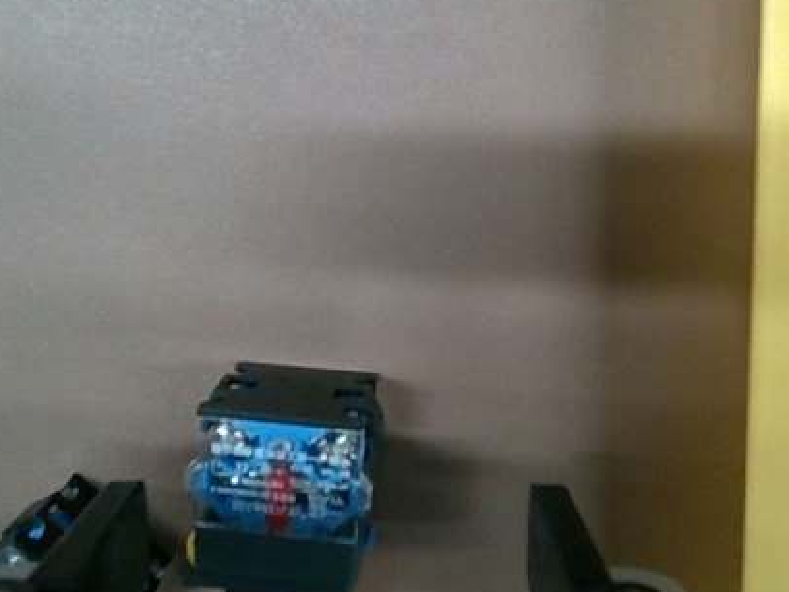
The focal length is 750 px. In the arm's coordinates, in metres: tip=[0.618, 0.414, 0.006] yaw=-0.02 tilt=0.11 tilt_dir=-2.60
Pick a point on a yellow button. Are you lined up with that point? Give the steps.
Yellow button: pixel (192, 548)
Going straight down, the gripper lands at: (344, 509)
Error right in the picture ≈ -0.028 m
Error up in the picture ≈ 0.000 m
Picture right, in the arm's axes = (cos(yaw), sin(yaw)) = (cos(-0.02), sin(-0.02)) = (1.000, -0.020)
Picture up, in the arm's axes = (-sin(yaw), cos(yaw)) = (0.020, 1.000)
Move = error right × picture right + error up × picture up = -0.028 × (1.000, -0.020) + 0.000 × (0.020, 1.000) = (-0.028, 0.001) m
Target = tip + move = (0.618, 0.414) + (-0.028, 0.001) = (0.590, 0.415) m
Length of the move = √((-0.028)² + 0.001²) = 0.028 m
Lined up (within 0.02 m)? 0.028 ≥ 0.02, so no
